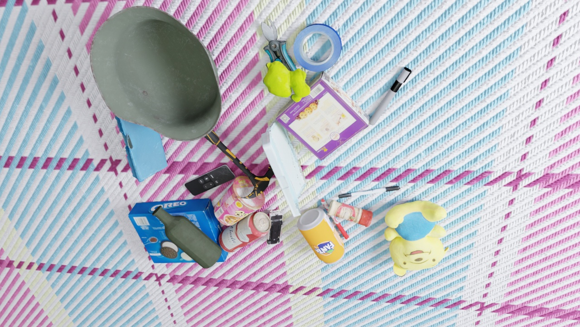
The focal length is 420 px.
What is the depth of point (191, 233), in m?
1.054
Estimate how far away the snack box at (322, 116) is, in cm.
90.0
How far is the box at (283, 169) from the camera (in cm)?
93.3
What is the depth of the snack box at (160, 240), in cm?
118.3
